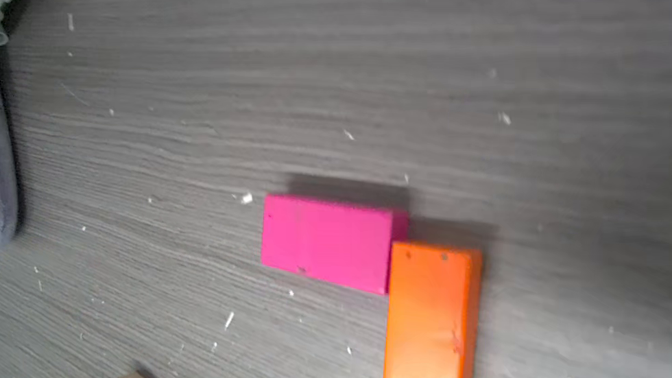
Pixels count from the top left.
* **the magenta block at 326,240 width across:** 0.03m.
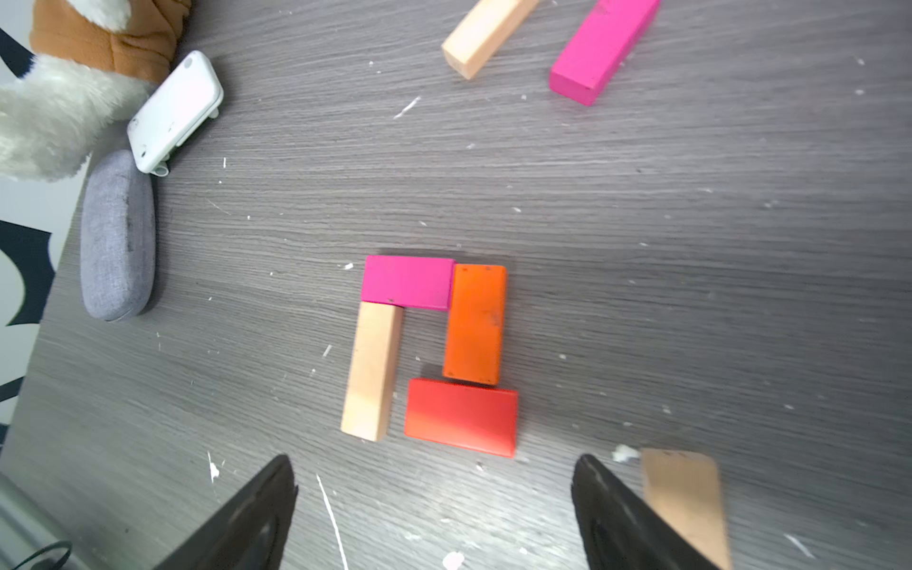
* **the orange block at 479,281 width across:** 0.03m.
